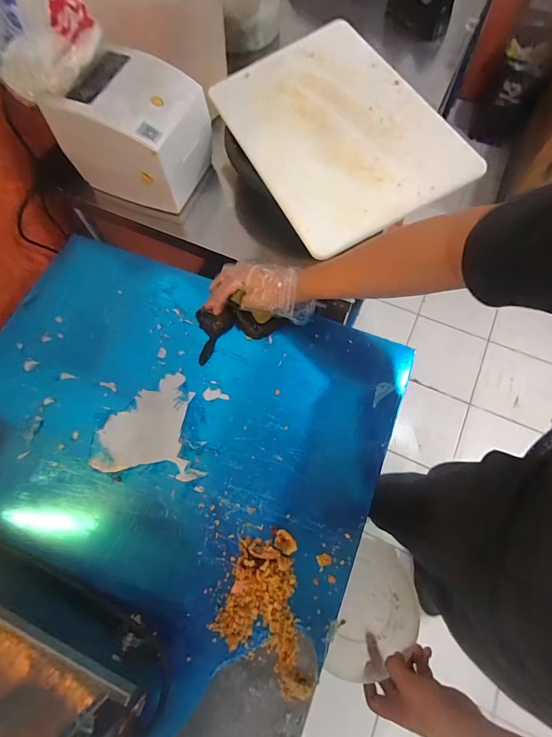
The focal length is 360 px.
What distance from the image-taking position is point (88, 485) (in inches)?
20.49

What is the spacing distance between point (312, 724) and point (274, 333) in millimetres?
1342

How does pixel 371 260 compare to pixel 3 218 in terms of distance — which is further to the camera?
pixel 3 218

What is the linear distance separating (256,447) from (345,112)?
23.29 inches

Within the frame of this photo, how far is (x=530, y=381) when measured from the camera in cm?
141.1

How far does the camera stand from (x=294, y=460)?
524mm

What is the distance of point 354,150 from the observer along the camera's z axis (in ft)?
1.96

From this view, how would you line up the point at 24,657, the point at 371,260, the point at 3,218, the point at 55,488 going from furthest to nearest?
the point at 3,218
the point at 55,488
the point at 371,260
the point at 24,657

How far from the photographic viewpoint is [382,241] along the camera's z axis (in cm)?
43.9

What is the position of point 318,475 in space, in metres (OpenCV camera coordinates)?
(0.061, 0.154, 0.518)

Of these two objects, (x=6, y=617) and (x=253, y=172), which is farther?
(x=253, y=172)

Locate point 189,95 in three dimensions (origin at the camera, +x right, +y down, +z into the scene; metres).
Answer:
(-0.149, -0.468, 0.617)

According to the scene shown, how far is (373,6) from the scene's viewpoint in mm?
943

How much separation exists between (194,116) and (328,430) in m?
0.58

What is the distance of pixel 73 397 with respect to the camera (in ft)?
1.86

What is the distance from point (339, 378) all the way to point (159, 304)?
0.33 meters

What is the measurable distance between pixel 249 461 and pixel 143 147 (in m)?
0.51

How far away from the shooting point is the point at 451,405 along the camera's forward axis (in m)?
1.45

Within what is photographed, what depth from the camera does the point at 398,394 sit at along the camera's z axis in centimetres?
55.6

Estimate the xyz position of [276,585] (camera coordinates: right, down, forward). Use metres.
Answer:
(0.000, 0.277, 0.460)

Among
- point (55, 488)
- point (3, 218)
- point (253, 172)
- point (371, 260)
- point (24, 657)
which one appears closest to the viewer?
point (24, 657)

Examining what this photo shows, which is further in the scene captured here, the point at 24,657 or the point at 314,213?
the point at 314,213

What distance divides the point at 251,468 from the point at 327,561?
0.16 meters
